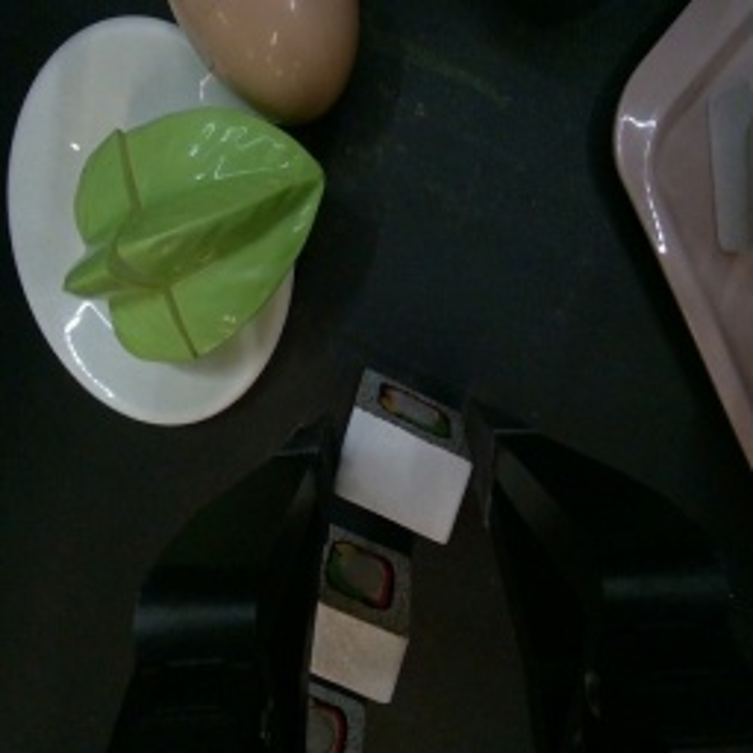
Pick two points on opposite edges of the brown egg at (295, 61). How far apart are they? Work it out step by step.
Real span ≈ 4.1 cm
Edges: (204, 61), (354, 61)
Span in pixels = 354 − 204 = 150 px
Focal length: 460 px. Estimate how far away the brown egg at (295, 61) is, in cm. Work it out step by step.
Depth = focal length × real span / span in pixels = 460 × 4.1 / 150 = 12.6 cm
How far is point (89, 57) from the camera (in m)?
0.143
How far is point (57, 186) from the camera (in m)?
0.153
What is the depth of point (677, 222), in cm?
14.7
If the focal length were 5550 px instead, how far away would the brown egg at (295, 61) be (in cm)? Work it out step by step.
Depth = focal length × real span / span in pixels = 5550 × 4.1 / 150 = 151.7 cm
